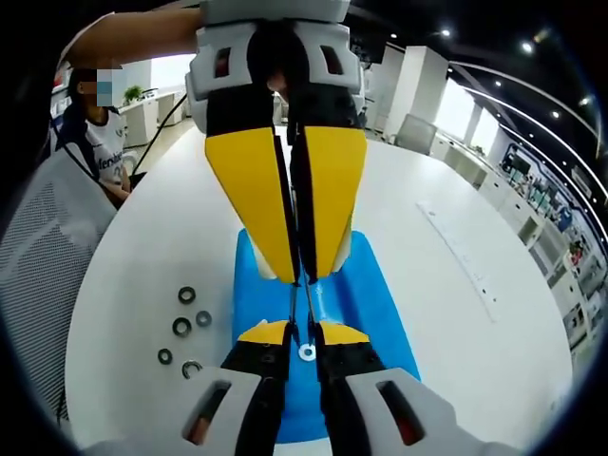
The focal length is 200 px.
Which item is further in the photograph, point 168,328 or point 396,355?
point 168,328

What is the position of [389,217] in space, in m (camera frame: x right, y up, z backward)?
(0.145, 0.026, -0.328)

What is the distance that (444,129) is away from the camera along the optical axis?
3383 mm

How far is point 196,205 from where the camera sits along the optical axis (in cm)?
26.3

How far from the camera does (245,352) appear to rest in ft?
0.23

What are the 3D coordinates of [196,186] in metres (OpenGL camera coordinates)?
(-0.185, 0.077, -0.297)

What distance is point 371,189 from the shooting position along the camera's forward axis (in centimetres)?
39.1

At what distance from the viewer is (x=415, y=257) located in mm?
264

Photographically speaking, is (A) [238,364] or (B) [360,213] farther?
(B) [360,213]

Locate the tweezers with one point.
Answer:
[310, 301]

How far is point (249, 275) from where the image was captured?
0.18 m

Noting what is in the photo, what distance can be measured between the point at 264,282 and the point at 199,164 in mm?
307

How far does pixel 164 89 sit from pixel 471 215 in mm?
4908

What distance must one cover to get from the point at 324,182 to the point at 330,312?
15.4cm

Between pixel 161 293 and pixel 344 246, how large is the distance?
0.633ft

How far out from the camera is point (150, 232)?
209 millimetres

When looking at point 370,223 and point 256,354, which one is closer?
point 256,354

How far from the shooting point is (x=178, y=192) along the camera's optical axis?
0.28 meters
